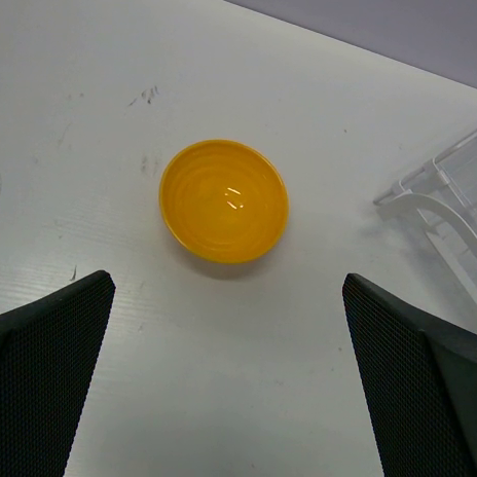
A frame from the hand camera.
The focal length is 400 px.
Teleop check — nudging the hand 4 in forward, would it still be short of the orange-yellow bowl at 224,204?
Yes

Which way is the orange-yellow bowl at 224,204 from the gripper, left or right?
Left, judging by the image.

